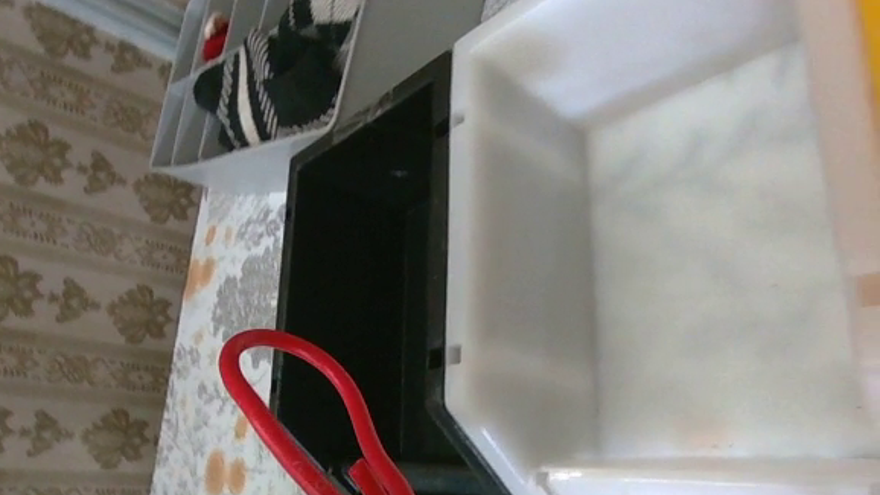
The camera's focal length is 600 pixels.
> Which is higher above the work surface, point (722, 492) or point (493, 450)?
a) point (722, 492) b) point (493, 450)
b
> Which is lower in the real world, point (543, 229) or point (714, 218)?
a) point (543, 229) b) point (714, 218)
b
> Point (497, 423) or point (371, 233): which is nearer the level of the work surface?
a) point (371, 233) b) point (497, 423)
a
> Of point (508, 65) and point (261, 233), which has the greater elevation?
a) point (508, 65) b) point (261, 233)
a
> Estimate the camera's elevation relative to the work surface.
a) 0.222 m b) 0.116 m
a
